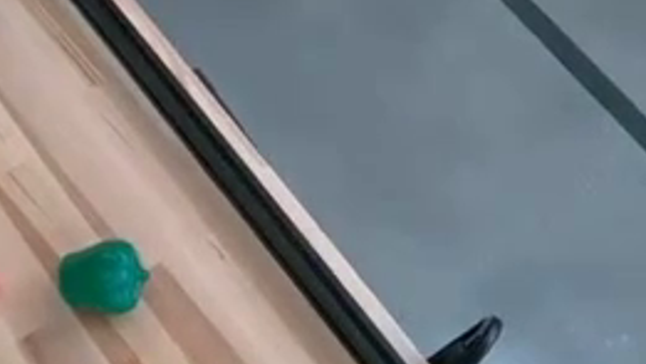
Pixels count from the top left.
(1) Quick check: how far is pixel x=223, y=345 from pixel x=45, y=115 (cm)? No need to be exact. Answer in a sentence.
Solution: Taking depth into account, pixel x=223, y=345 and pixel x=45, y=115 are 22 cm apart.
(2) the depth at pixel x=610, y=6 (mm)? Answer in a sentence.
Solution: Pixel x=610, y=6 lies at roughly 2185 mm from the camera.
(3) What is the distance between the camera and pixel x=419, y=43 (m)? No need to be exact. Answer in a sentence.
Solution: In camera coordinates, pixel x=419, y=43 has a depth of 1.95 m.
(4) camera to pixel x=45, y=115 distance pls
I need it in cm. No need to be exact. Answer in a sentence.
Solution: Looking through the camera, pixel x=45, y=115 is about 58 cm away.
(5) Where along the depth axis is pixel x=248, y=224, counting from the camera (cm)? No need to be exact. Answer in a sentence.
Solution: Seen from the camera, pixel x=248, y=224 lies at a depth of 58 cm.
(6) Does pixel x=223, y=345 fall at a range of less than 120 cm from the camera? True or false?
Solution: True.
